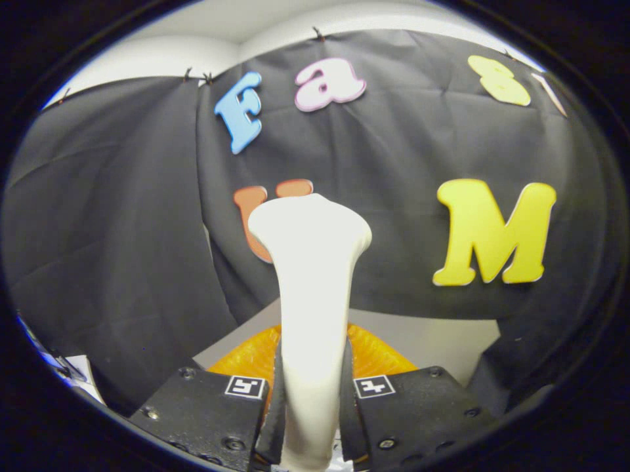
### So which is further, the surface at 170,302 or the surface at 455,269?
The surface at 170,302

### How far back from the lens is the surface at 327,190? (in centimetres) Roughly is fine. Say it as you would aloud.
Fifty-six centimetres

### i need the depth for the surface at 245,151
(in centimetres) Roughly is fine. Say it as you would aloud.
Sixty-three centimetres

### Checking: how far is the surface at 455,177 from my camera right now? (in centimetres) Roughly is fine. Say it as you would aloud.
Forty-two centimetres

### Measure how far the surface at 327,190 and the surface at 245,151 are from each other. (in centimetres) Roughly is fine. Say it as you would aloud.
Thirty-three centimetres

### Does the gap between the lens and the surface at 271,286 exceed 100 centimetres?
Nope

